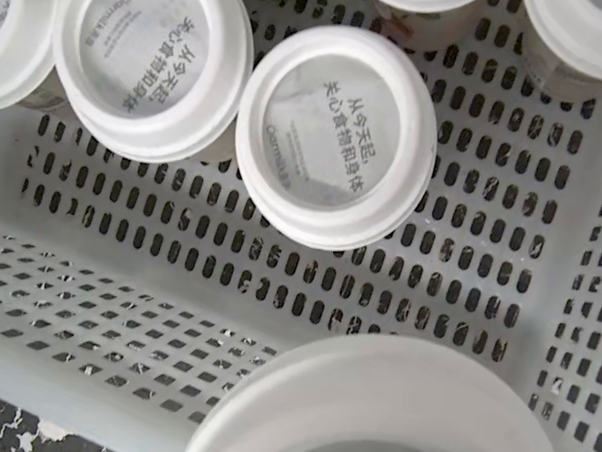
**will need to grip the yogurt cup at [333, 113], how wide is it
[millimetres] Reply in plain English.**
It measures about 69 millimeters.

**What's the depth to the basket at [93, 281] in millimetres? Reply in plain English.**
Somewhere near 271 millimeters.

**What's the camera depth reading for the yogurt cup at [333, 113] in millimetres? Reply in plain English.**
That's 212 millimeters.

